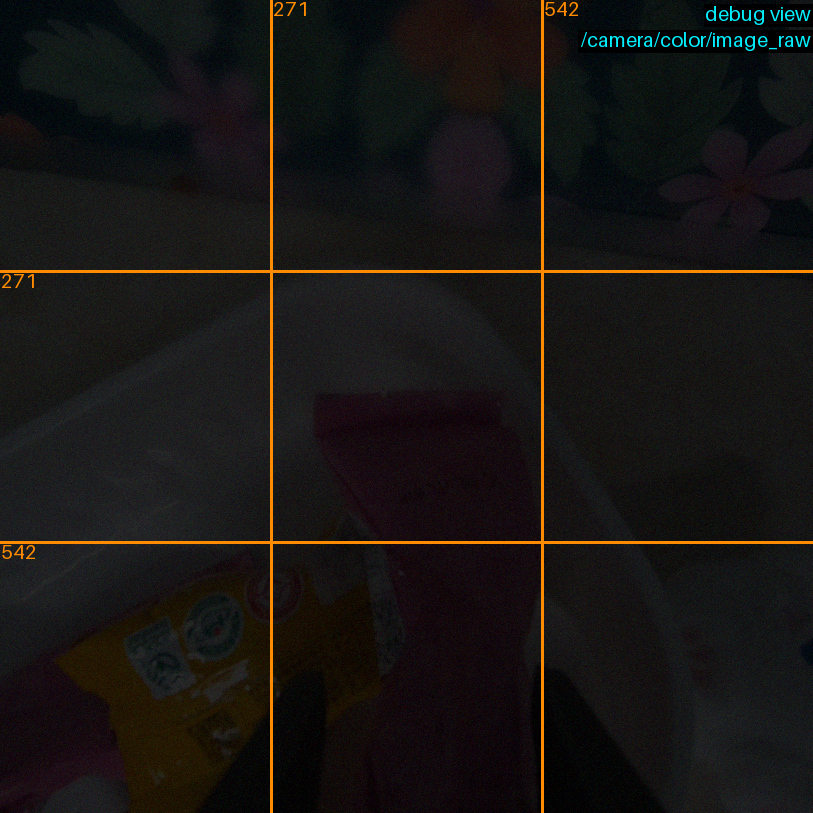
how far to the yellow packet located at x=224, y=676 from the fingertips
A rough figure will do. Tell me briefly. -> 6cm, roughly.
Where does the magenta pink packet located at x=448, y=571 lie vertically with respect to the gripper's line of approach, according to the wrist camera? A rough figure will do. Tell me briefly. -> 2cm up in the tool frame.
